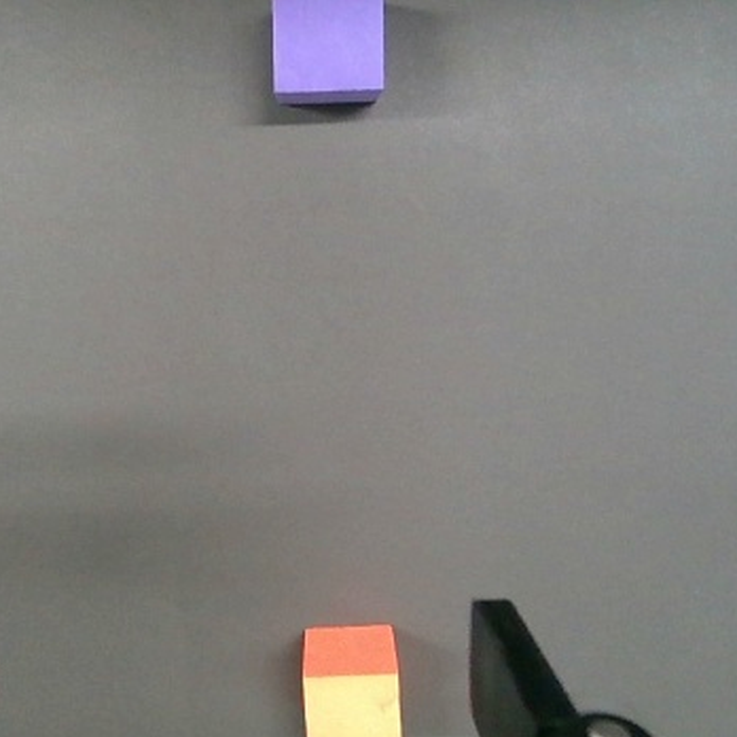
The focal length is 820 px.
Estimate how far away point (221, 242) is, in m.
0.527
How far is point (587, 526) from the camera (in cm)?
54.0
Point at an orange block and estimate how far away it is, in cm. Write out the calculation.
Pixel: (354, 727)
Edge pixels: (306, 697), (399, 694)
Size in the image = √((399 - 306)² + (697 - 694)²) = 93 px
Actual size ≈ 5.8 cm
Distance = focal length × actual size / size in the image = 820 × 5.8 / 93 = 51.1 cm
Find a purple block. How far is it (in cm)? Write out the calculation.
Pixel: (327, 20)
Edge pixels: (274, 40), (382, 40)
Size in the image = 382 - 274 = 108 px
Actual size ≈ 5.9 cm
Distance = focal length × actual size / size in the image = 820 × 5.9 / 108 = 44.8 cm
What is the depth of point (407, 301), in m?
0.525
